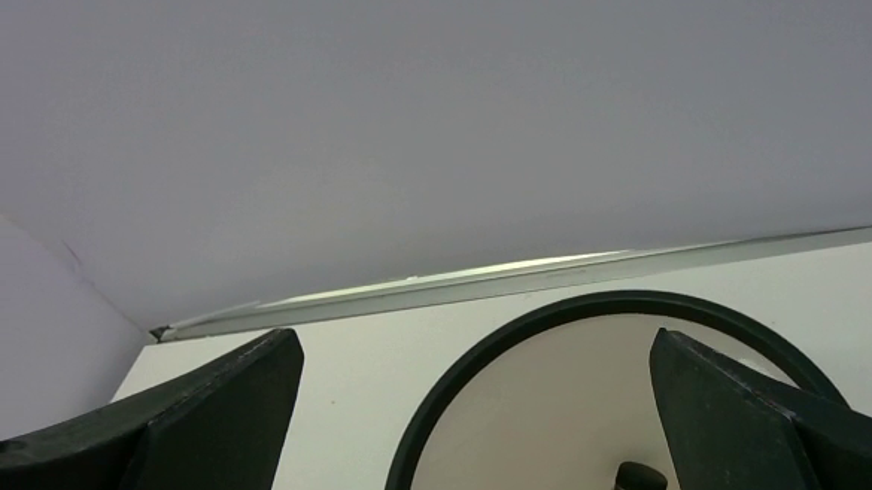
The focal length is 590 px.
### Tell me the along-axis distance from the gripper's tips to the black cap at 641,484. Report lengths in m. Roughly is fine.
The black cap at 641,484: 0.05 meters.

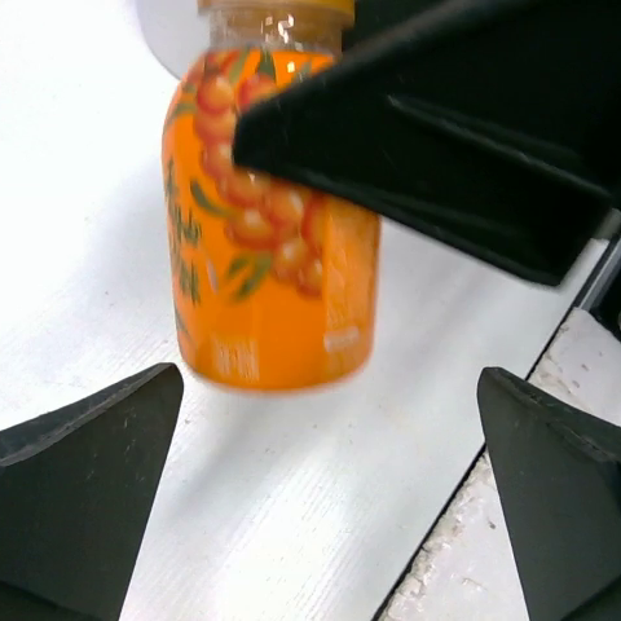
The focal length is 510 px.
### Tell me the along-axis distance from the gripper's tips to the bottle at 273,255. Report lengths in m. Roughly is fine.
The bottle at 273,255: 0.01 meters.

